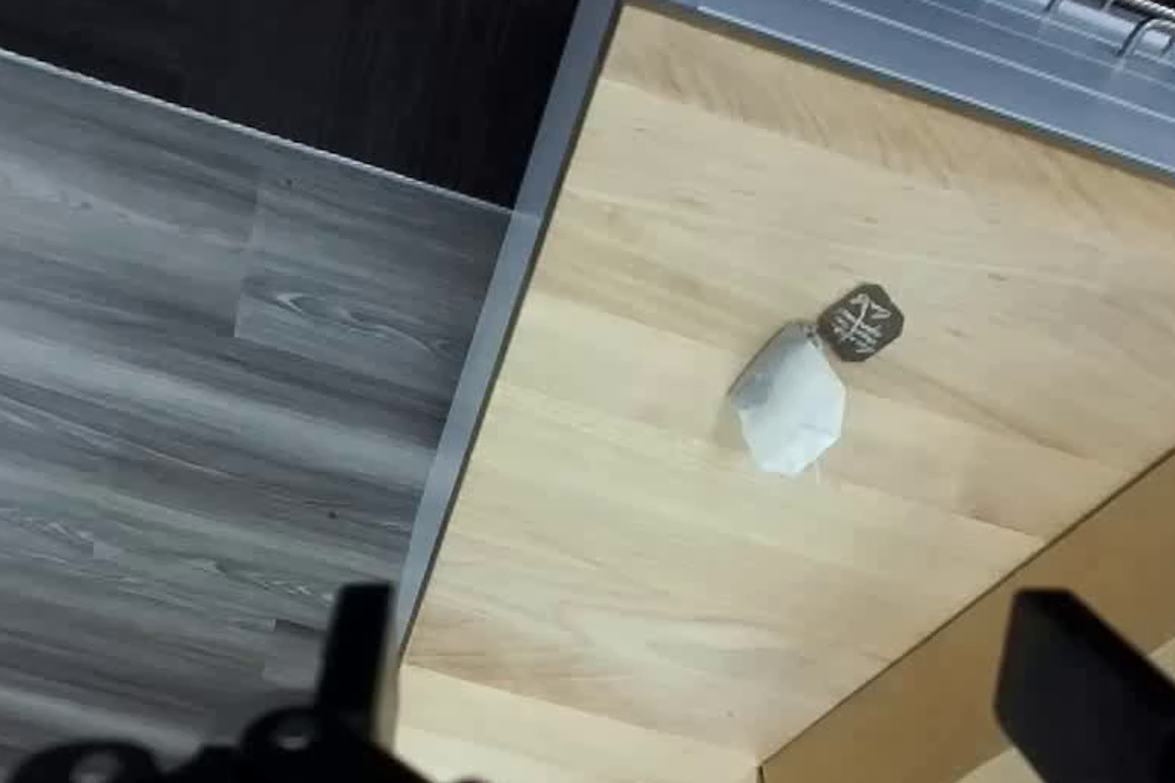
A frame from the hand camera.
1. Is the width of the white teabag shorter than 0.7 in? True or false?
False.
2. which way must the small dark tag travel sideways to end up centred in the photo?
Left.
